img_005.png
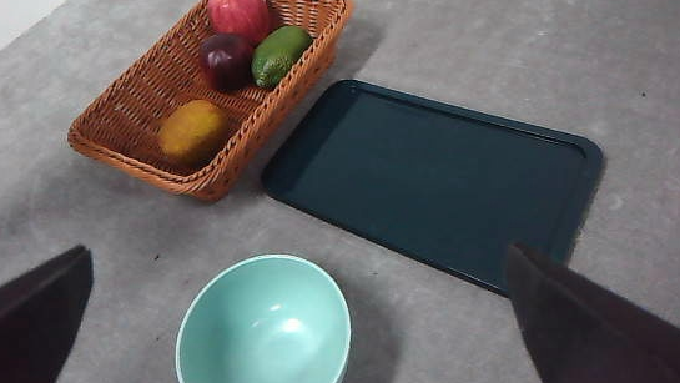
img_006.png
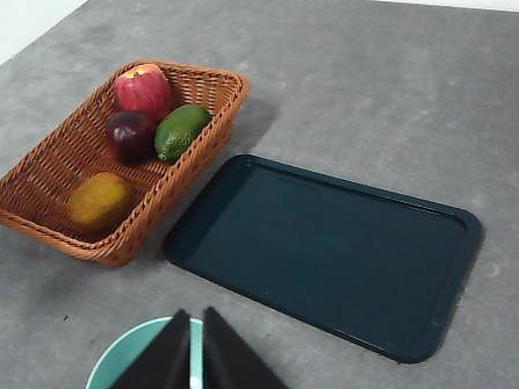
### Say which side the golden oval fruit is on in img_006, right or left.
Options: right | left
left

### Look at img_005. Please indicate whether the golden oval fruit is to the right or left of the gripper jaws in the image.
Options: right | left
left

